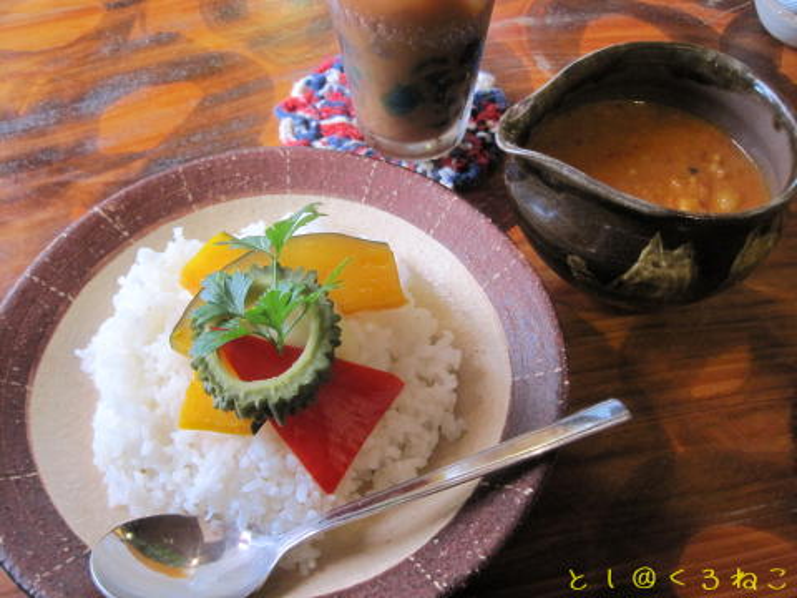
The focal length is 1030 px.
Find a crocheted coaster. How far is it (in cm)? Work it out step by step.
Position in the image: (339, 130)
Edges: (276, 107), (497, 147)
Size in the image = √((497 - 276)² + (147 - 107)²) = 225 px
Real size ≈ 10.6 cm
Distance = focal length · real size / size in the image = 1030 · 10.6 / 225 = 48.5 cm
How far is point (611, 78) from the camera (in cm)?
41.5
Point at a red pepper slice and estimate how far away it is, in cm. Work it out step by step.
Position in the image: (329, 411)
Edges: (233, 341), (364, 439)
Size in the image = √((364 - 233)² + (439 - 341)²) = 164 px
Real size ≈ 5.8 cm
Distance = focal length · real size / size in the image = 1030 · 5.8 / 164 = 36.4 cm
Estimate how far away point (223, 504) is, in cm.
36.6
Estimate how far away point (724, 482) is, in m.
0.383
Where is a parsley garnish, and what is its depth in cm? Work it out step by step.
Position in the image: (268, 303)
Edges: (191, 356), (322, 215)
Size in the image = √((322 - 191)² + (356 - 215)²) = 192 px
Real size ≈ 6.7 cm
Distance = focal length · real size / size in the image = 1030 · 6.7 / 192 = 35.9 cm
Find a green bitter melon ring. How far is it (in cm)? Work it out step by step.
Position in the image: (286, 382)
Edges: (234, 411), (331, 301)
Size in the image = √((331 - 234)² + (411 - 301)²) = 147 px
Real size ≈ 5.0 cm
Distance = focal length · real size / size in the image = 1030 · 5.0 / 147 = 35.0 cm
